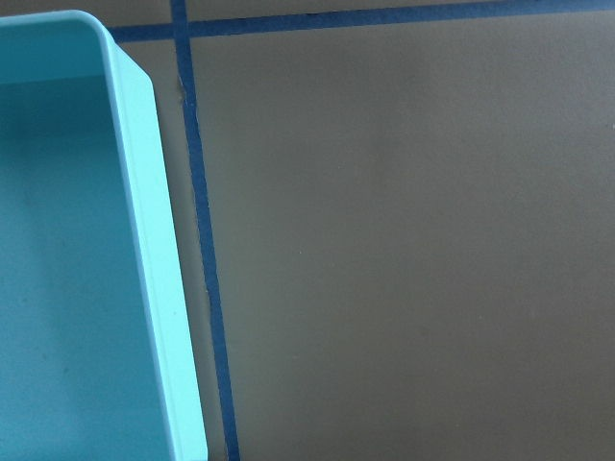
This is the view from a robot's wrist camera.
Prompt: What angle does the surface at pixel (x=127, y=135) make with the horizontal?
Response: 87°

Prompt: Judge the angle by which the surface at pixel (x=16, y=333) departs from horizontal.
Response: 0°

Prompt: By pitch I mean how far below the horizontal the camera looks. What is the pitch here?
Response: 79°

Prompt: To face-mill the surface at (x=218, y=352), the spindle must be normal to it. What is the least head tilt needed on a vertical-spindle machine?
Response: 0°

